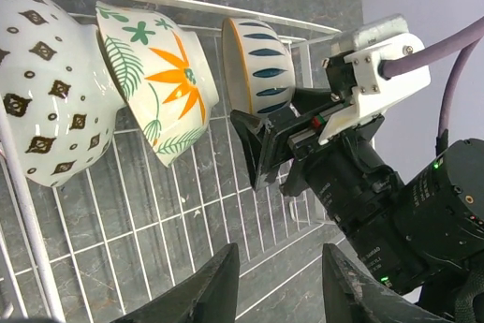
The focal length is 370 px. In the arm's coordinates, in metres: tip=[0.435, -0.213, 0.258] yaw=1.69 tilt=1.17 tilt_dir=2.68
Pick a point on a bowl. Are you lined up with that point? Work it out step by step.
Bowl: pixel (157, 60)
Going straight down, the gripper lands at: (48, 224)
Gap right in the picture: about 0.012 m
Gap up in the picture: about 0.105 m
Picture right, in the arm's axes = (cos(yaw), sin(yaw)) = (cos(1.69), sin(1.69)) = (-0.119, 0.993)
Picture up, in the arm's axes = (-sin(yaw), cos(yaw)) = (-0.993, -0.119)
Move = gap right * picture right + gap up * picture up = 0.012 * (-0.119, 0.993) + 0.105 * (-0.993, -0.119) = (-0.106, -0.001) m
New position = tip + move = (0.435, -0.213) + (-0.106, -0.001) = (0.329, -0.214) m
Length of the move = sqrt((-0.106)^2 + (-0.001)^2) = 0.106 m
Lined up (within 0.02 m)? 0.106 >= 0.02, so no
